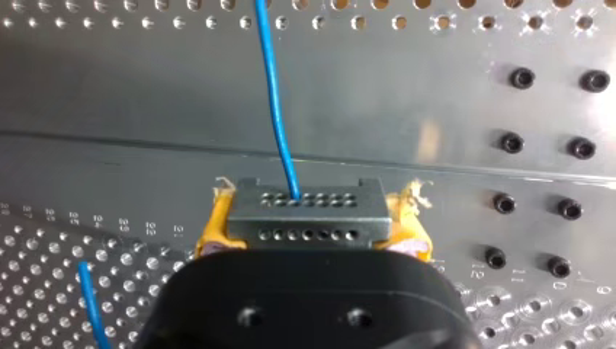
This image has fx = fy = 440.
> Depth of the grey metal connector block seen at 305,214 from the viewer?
11.2 centimetres
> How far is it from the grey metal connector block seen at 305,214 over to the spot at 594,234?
17.2 centimetres
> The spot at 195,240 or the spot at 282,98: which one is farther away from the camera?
The spot at 195,240
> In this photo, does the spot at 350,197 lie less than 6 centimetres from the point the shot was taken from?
No
